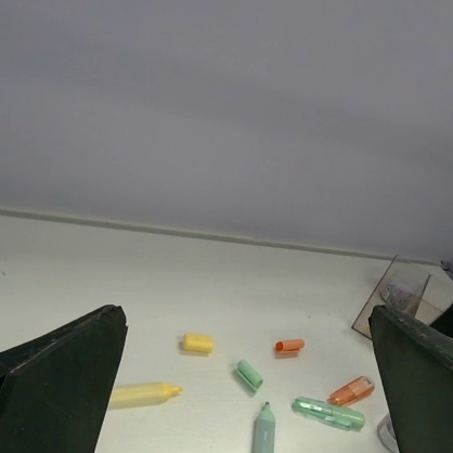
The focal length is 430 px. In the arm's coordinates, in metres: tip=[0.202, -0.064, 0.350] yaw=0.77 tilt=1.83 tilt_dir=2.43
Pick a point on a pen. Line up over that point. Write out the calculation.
Pen: at (263, 432)
Spot straight below the gripper: below the image
Error right in the image ≈ 0.120 m
Error up in the image ≈ 0.186 m
Image right, in the arm's axes = (cos(yaw), sin(yaw)) = (cos(0.77), sin(0.77)) = (0.718, 0.696)
Image up, in the arm's axes = (-sin(yaw), cos(yaw)) = (-0.696, 0.718)
Move = error right * image right + error up * image up = 0.120 * (0.718, 0.696) + 0.186 * (-0.696, 0.718) = (-0.043, 0.217) m
Goal = tip + move = (0.202, -0.064) + (-0.043, 0.217) = (0.159, 0.153) m
Distance to move = sqrt((-0.043)^2 + 0.217^2) = 0.221 m
Lined up already (within 0.02 m)? 0.221 >= 0.02, so no
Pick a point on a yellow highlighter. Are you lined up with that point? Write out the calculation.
Yellow highlighter: at (128, 396)
Spot straight below the gripper: below the image
Error right in the image ≈ -0.044 m
Error up in the image ≈ 0.193 m
Image right, in the arm's axes = (cos(yaw), sin(yaw)) = (cos(0.77), sin(0.77)) = (0.718, 0.696)
Image up, in the arm's axes = (-sin(yaw), cos(yaw)) = (-0.696, 0.718)
Move = error right * image right + error up * image up = -0.044 * (0.718, 0.696) + 0.193 * (-0.696, 0.718) = (-0.166, 0.108) m
Goal = tip + move = (0.202, -0.064) + (-0.166, 0.108) = (0.036, 0.044) m
Distance to move = sqrt((-0.166)^2 + 0.108^2) = 0.198 m
Lined up (within 0.02 m)? 0.198 >= 0.02, so no
